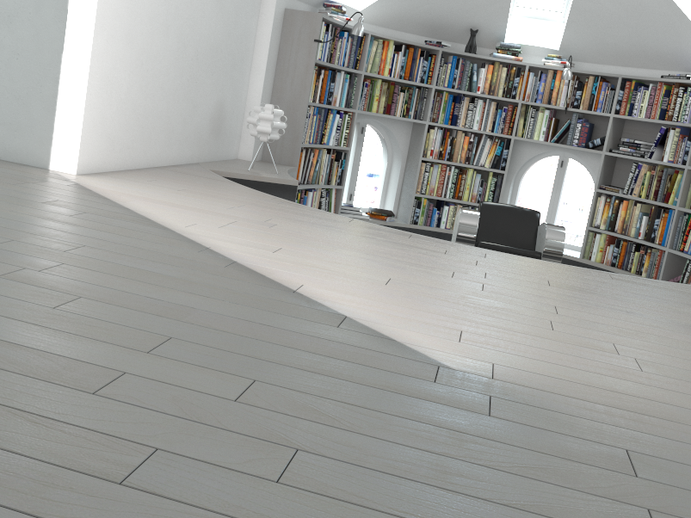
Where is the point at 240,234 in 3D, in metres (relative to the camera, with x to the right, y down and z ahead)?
(-0.45, -0.10, 3.23)

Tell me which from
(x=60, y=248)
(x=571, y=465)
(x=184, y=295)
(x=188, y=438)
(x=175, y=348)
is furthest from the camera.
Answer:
(x=60, y=248)

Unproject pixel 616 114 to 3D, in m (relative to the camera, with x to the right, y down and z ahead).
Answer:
(2.69, -1.43, 7.59)

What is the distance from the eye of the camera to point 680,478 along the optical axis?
1554 mm

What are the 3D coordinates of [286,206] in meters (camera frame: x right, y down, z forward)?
(-0.33, -0.29, 4.25)

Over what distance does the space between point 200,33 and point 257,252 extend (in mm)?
2876

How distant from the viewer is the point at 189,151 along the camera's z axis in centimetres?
553

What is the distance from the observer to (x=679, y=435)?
179 cm

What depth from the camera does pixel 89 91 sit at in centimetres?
403

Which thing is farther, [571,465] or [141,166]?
[141,166]

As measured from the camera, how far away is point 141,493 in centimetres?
114

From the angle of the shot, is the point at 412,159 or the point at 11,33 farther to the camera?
the point at 412,159

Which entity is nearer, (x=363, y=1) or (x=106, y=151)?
(x=106, y=151)

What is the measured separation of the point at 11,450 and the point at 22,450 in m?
0.02

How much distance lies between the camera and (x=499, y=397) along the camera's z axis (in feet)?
6.00

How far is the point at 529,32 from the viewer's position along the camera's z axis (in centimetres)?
805

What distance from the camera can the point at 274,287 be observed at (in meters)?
2.45

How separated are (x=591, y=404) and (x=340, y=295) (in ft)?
2.94

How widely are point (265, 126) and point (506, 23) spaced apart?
343cm

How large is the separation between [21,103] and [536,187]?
2885 cm

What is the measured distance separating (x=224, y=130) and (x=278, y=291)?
3956 millimetres

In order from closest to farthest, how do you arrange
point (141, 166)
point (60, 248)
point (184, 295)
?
point (184, 295)
point (60, 248)
point (141, 166)

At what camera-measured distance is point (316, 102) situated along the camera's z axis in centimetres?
696
